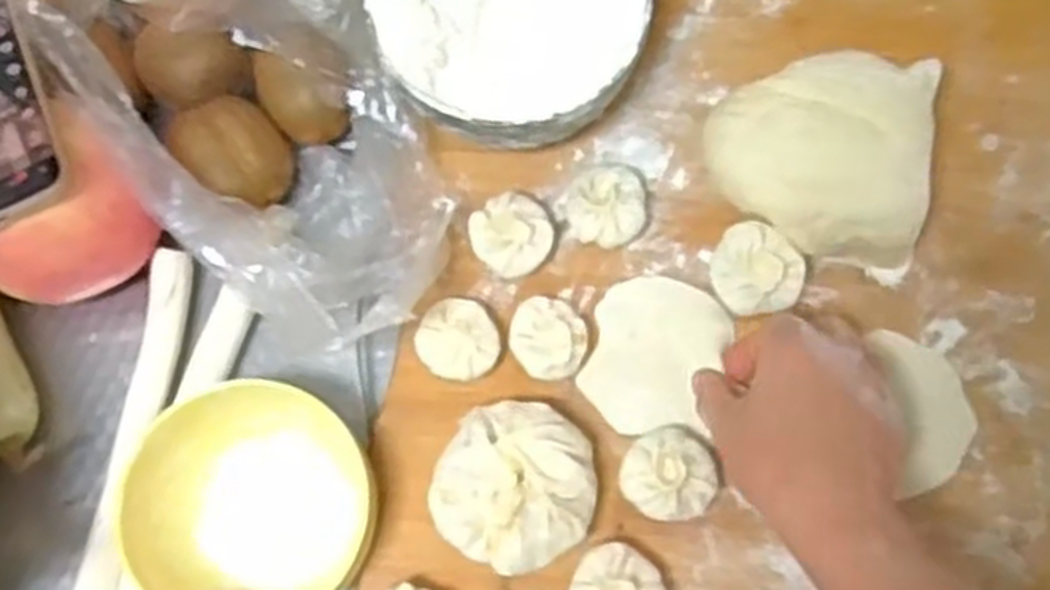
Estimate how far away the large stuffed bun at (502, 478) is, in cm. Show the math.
Edges: (510, 400), (510, 576)
Physical size ≈ 8.0 cm
Apparent size = 576 - 400 = 176 px
Focal length ≈ 1120 px
Depth = focal length * physical size / apparent size = 1120 * 8.0 / 176 = 50.9 cm
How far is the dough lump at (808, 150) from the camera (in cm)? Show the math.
Edges: (702, 144), (934, 144)
Physical size ≈ 11.3 cm
Apparent size = 934 - 702 = 232 px
Depth = focal length * physical size / apparent size = 1120 * 11.3 / 232 = 54.6 cm
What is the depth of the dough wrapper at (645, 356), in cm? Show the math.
Edges: (645, 275), (645, 432)
Physical size ≈ 7.6 cm
Apparent size = 432 - 275 = 157 px
Depth = focal length * physical size / apparent size = 1120 * 7.6 / 157 = 54.2 cm
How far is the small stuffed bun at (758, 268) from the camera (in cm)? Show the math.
Edges: (709, 266), (806, 266)
Physical size ≈ 4.7 cm
Apparent size = 806 - 709 = 97 px
Depth = focal length * physical size / apparent size = 1120 * 4.7 / 97 = 54.3 cm
